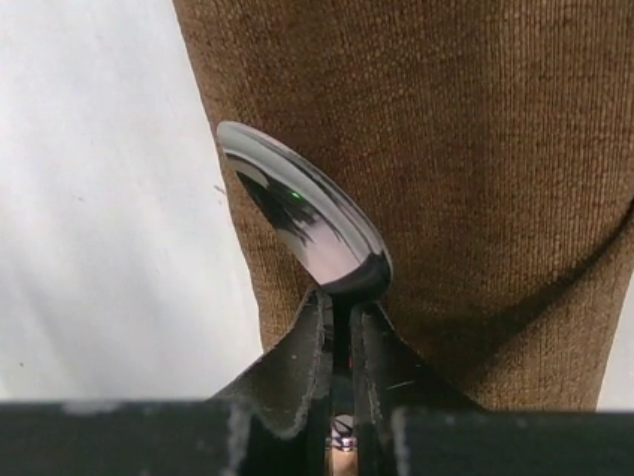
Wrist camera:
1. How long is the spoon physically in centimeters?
4.8 centimeters
